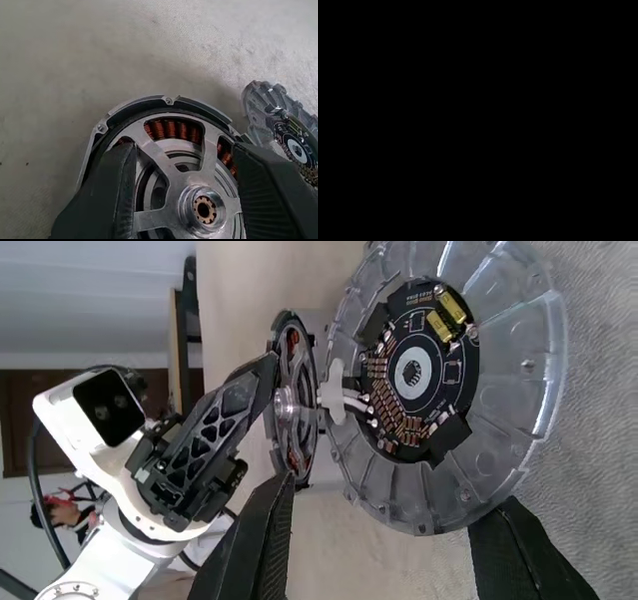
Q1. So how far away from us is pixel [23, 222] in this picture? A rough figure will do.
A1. 11 cm

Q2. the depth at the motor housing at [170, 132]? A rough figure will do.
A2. 15 cm

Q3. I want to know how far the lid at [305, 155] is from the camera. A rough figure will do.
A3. 19 cm

